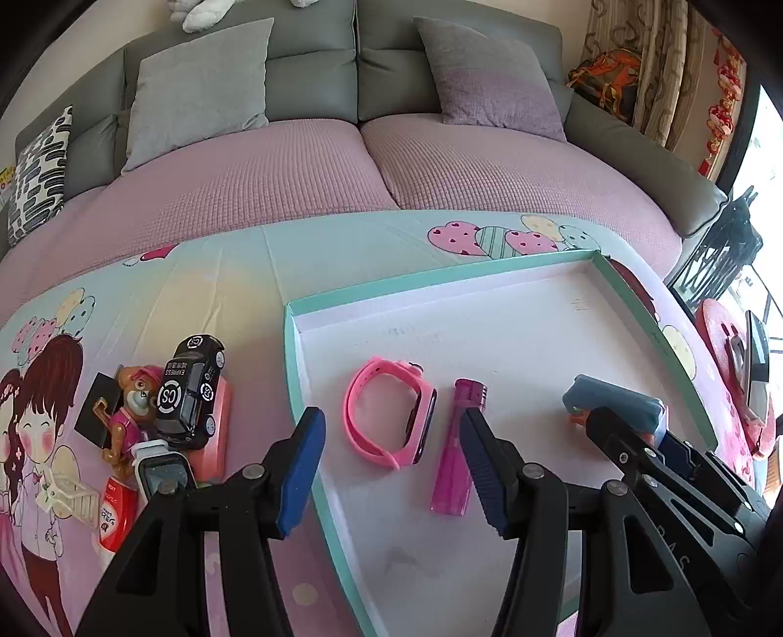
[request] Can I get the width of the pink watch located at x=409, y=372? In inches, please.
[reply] I'd put it at 1.9 inches.
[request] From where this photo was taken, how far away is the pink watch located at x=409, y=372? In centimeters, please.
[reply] About 17.0 centimeters.
